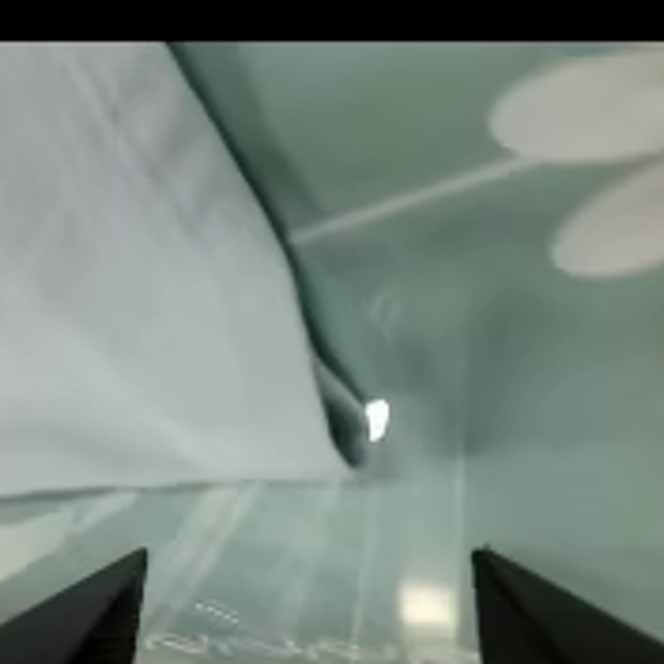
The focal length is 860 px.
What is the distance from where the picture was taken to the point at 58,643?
13.7 centimetres

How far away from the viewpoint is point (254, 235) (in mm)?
186

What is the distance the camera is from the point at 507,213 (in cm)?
16.1

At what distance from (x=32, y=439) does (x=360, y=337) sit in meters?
0.133

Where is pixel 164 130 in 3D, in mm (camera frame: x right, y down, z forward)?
(-34, -41, 178)

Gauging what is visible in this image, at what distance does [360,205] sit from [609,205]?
4.6 cm

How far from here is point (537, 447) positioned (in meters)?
0.192

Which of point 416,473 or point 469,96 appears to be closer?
point 469,96

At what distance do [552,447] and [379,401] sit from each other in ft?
0.132

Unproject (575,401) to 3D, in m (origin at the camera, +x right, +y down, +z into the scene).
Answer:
(0.050, 0.015, 0.180)

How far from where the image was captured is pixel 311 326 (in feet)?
0.648

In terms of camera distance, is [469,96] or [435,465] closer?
[469,96]

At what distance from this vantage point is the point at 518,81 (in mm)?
146

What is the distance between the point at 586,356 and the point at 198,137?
8.9 cm

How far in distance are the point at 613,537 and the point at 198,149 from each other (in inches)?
5.00

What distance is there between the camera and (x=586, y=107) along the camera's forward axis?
144 millimetres

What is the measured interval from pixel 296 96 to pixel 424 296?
0.047 metres

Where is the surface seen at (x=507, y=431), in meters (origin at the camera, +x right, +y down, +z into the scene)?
(0.039, 0.022, 0.193)

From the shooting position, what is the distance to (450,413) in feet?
0.642

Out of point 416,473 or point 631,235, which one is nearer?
point 631,235

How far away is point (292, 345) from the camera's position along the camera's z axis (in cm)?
20.1
